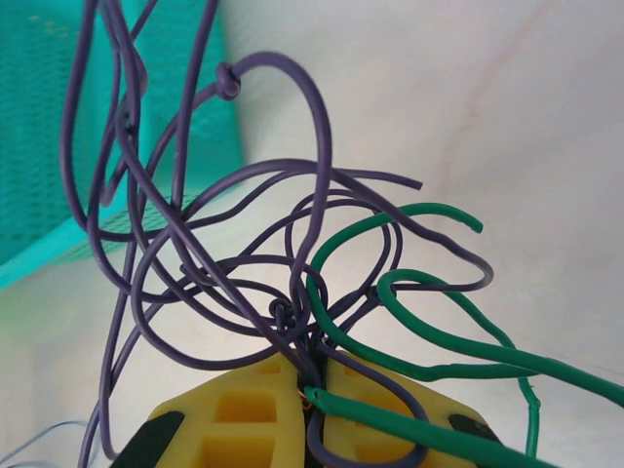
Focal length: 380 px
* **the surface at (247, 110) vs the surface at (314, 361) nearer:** the surface at (314, 361)
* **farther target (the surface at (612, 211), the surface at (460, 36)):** the surface at (460, 36)
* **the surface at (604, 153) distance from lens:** 16.1cm
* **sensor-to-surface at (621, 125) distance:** 15.8cm
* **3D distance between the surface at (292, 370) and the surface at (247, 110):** 24.4cm
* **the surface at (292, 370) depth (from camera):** 8.0cm
